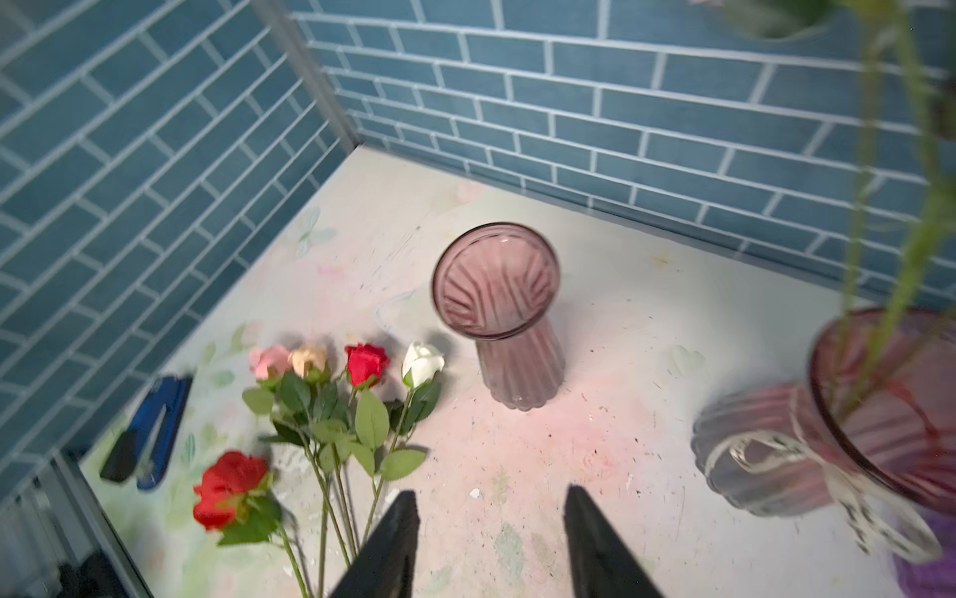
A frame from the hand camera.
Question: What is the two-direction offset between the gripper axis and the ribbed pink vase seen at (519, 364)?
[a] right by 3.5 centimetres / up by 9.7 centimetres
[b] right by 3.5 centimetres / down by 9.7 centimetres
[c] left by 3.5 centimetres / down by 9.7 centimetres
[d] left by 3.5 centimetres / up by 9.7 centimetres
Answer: b

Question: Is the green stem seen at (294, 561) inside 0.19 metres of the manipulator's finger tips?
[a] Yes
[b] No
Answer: b

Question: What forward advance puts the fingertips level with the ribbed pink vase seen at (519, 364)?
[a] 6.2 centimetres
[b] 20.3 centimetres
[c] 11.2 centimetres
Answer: b

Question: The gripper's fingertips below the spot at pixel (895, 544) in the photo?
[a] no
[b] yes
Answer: a

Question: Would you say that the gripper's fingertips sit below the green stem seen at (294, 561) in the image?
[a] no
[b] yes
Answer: a

